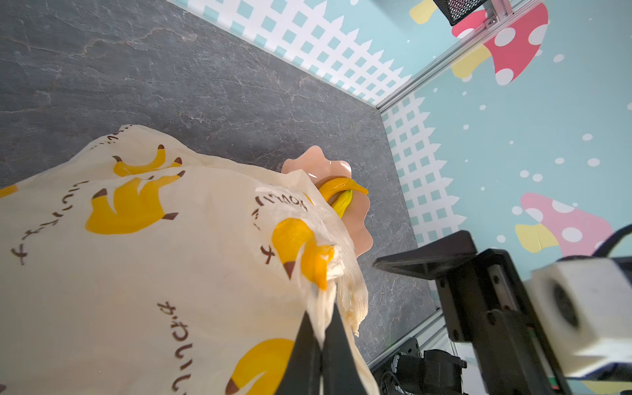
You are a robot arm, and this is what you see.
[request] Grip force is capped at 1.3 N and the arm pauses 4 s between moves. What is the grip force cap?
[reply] The grip force is capped at 1.3 N.
[request] Depth ordering question: point (401, 222) in front of point (219, 37) relative to the camera?
[reply] Nope.
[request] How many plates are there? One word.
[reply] One
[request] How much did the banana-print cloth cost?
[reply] I can't tell the cloth's price from a photo.
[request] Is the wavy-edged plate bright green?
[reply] No, it's pink.
